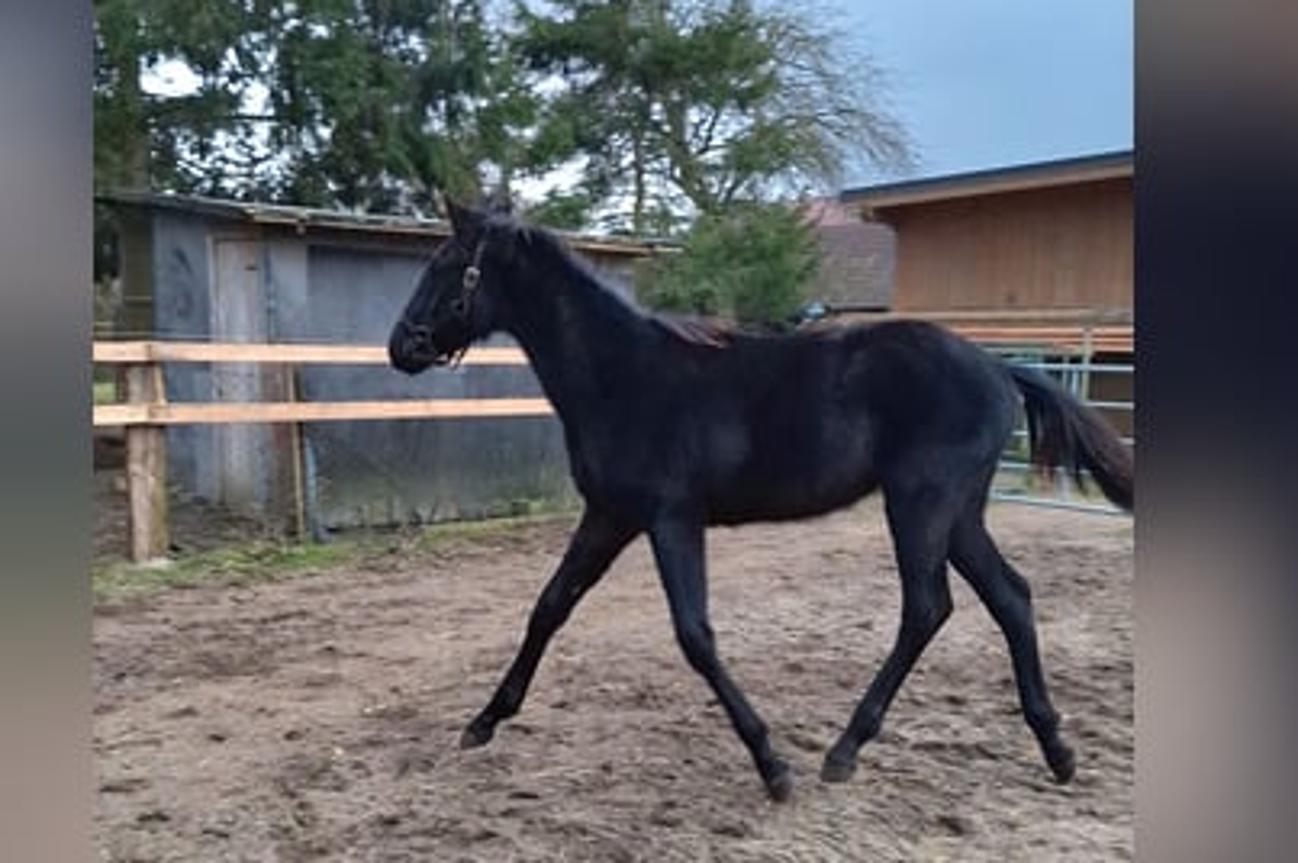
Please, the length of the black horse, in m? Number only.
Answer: 1.82
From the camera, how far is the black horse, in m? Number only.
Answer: 3.37
